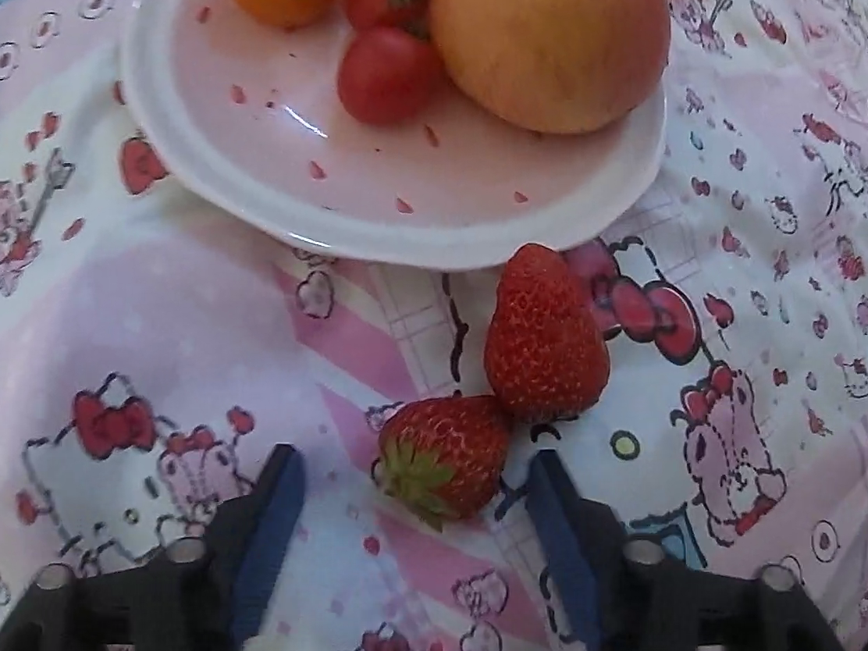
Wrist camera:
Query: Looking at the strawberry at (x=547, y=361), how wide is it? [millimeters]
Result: Around 29 millimetres
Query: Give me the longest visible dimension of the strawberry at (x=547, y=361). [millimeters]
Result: Around 43 millimetres
